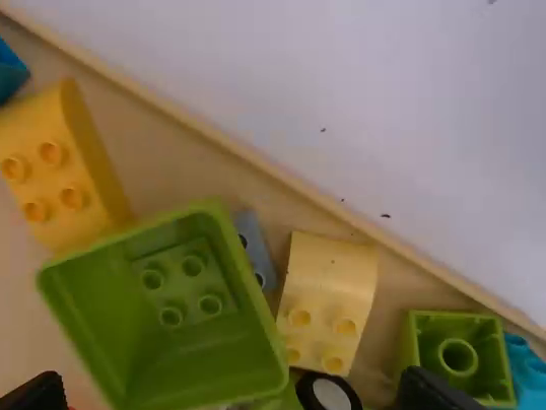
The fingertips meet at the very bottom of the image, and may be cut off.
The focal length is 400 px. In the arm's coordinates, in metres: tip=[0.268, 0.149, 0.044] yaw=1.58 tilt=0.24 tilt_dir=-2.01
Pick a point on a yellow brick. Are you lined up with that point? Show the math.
Yellow brick: pixel (46, 147)
Going straight down, the gripper lands at: (265, 285)
Gap right in the picture: about -0.076 m
Gap up in the picture: about 0.051 m
Picture right, in the arm's axes = (cos(yaw), sin(yaw)) = (cos(1.58), sin(1.58)) = (-0.009, 1.000)
Picture up, in the arm's axes = (-sin(yaw), cos(yaw)) = (-1.000, -0.009)
Move = gap right * picture right + gap up * picture up = -0.076 * (-0.009, 1.000) + 0.051 * (-1.000, -0.009) = (-0.050, -0.076) m
Target = tip + move = (0.268, 0.149) + (-0.050, -0.076) = (0.218, 0.073) m
Distance to move = sqrt((-0.050)^2 + (-0.076)^2) = 0.091 m
Lined up (within 0.02 m)? 0.091 >= 0.02, so no
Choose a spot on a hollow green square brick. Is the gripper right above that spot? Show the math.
Hollow green square brick: pixel (457, 345)
Going straight down, the gripper lands at: (265, 285)
Gap right in the picture: about 0.072 m
Gap up in the picture: about -0.020 m
Picture right, in the arm's axes = (cos(yaw), sin(yaw)) = (cos(1.58), sin(1.58)) = (-0.009, 1.000)
Picture up, in the arm's axes = (-sin(yaw), cos(yaw)) = (-1.000, -0.009)
Move = gap right * picture right + gap up * picture up = 0.072 * (-0.009, 1.000) + (-0.020) * (-1.000, -0.009) = (0.019, 0.072) m
Target = tip + move = (0.268, 0.149) + (0.019, 0.072) = (0.287, 0.221) m
Distance to move = sqrt(0.019^2 + 0.072^2) = 0.074 m
Lined up (within 0.02 m)? 0.074 >= 0.02, so no
